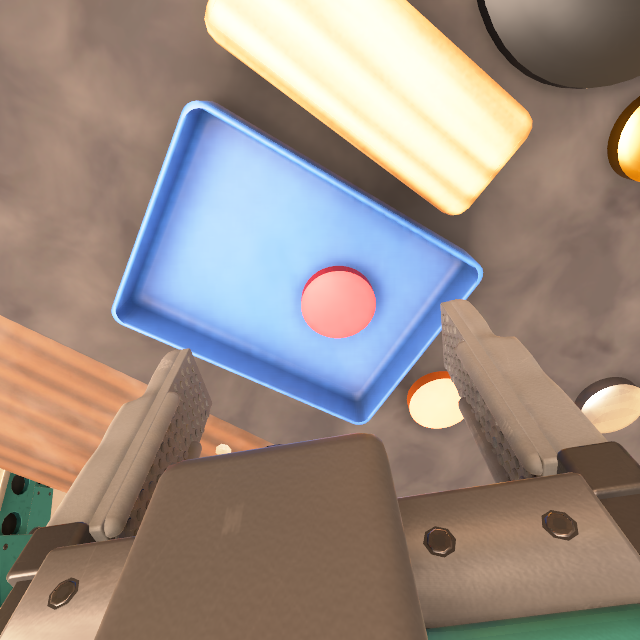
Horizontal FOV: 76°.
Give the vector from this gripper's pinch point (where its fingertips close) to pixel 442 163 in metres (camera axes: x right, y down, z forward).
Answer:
(0.051, -0.078, 0.009)

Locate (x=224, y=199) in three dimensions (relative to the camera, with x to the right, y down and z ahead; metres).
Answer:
(-0.049, -0.062, 0.208)

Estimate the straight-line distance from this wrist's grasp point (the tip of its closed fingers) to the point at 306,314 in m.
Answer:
0.073

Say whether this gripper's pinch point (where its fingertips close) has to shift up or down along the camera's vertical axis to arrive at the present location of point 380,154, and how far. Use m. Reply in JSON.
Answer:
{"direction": "up", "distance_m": 0.082}

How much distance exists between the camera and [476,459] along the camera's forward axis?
0.302m

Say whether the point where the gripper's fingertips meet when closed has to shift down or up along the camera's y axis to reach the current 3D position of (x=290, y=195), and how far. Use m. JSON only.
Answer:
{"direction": "up", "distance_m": 0.078}

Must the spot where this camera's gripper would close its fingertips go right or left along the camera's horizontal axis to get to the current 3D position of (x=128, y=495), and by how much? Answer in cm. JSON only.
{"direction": "left", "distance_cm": 4.6}

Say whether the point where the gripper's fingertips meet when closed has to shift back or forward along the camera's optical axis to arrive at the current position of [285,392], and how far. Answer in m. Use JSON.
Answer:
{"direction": "forward", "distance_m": 0.081}

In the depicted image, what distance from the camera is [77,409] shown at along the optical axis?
28.3 cm

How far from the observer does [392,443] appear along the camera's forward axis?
0.294 metres

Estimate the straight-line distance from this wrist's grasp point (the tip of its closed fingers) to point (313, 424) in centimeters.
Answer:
14.0

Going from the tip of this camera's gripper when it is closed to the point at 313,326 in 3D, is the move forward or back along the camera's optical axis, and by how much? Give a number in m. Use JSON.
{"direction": "forward", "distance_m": 0.075}

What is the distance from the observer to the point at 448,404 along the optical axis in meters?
0.264

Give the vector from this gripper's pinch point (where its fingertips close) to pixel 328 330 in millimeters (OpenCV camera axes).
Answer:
(5, -8, 75)

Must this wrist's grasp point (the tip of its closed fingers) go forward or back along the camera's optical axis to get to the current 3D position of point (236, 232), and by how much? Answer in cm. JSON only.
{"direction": "forward", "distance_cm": 5.9}

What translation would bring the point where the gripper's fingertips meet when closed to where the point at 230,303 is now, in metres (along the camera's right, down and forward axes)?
(-0.052, -0.024, 0.079)

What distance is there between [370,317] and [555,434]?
14.9 cm

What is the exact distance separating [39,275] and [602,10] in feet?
0.968

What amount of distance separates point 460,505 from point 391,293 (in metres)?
0.176

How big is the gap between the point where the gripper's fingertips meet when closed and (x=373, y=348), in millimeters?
100
